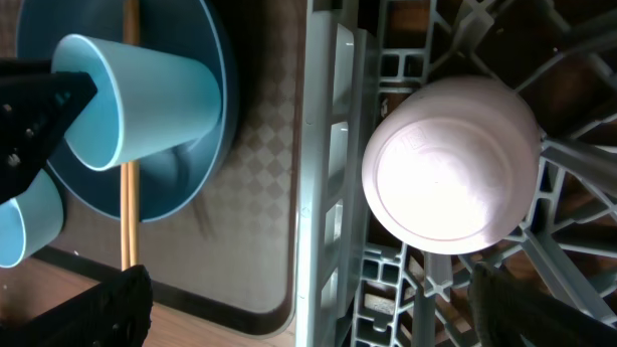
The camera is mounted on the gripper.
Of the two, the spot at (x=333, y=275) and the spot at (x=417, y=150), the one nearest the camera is the spot at (x=417, y=150).
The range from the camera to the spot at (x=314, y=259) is 143 millimetres.
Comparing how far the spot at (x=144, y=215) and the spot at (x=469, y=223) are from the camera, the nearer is the spot at (x=469, y=223).
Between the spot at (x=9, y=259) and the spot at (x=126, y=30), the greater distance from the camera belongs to the spot at (x=9, y=259).
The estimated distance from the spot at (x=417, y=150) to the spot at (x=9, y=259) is 436 millimetres.
